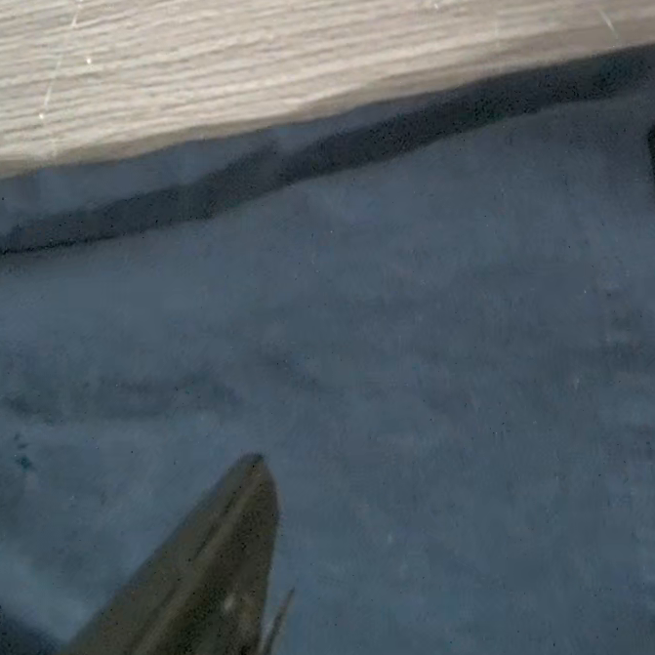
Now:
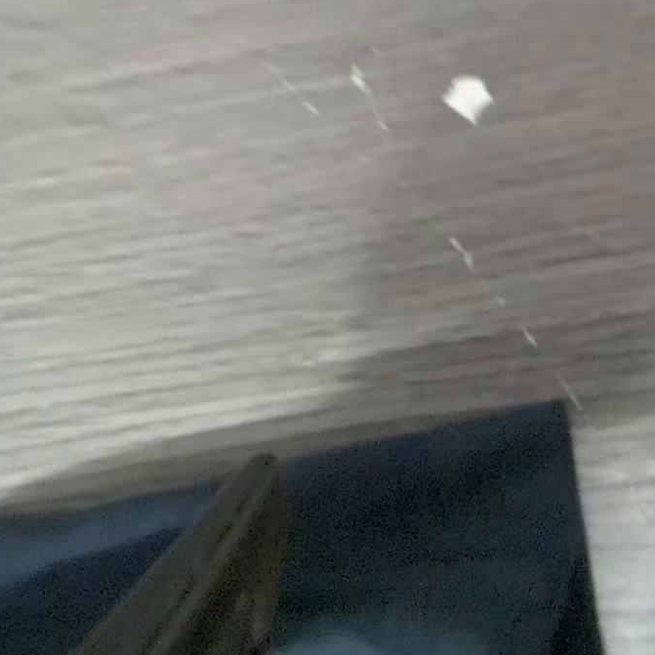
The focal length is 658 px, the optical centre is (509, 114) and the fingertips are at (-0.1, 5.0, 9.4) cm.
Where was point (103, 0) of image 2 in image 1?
out of view
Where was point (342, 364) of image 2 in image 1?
[457, 5]
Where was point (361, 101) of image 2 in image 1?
out of view
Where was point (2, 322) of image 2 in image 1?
out of view
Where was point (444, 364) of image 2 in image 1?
[524, 3]
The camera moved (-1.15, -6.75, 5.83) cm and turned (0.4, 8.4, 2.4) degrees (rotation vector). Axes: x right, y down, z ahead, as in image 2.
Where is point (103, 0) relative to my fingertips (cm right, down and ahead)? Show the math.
In image 1: out of view, so can't triangulate
Estimated depth: about 12.3 cm
Right of the camera = (x - centre x) * depth / focal length = (103 - 509) * 12.3 / 658 = -7.6 cm
Down from the camera = (y - centre y) * depth / focal length = (0 - 114) * 12.3 / 658 = -2.1 cm
From the fingertips = (right, down, depth) - fingertips = (-7.6, -2.1, 12.3) - (-0.1, 5.0, 9.4) = (-7.5, -7.1, 2.9) cm
Between the fingers? no
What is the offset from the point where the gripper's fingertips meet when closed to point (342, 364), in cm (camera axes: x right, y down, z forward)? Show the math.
In image 1: (457, 5)
Lens distortion: small
With the camera's turn undone = (457, 5) rotated by (-0.4, -8.4, -2.4) degrees = (354, 12)
Disparity in y = 12 - 364 = -352 px
Pixels from centre = 12 - 114 = -102 px
Depth = (focal length * move down - pixels from centre * move ahead) / disparity = (658 * (-6.75) - (-102) * 5.83) / (-352) = (-4441.5 - (-594.66)) / (-352) = -3846.84 / (-352) = 10.9 cm
Right of the camera: about -2.8 cm
Down from the camera: about 3.9 cm
From the fingertips = (right, down, depth) - fingertips = (-2.8, 3.9, 10.9) - (-0.1, 5.0, 9.4) = (-2.7, -1.1, 1.5) cm
Between the fingers? no
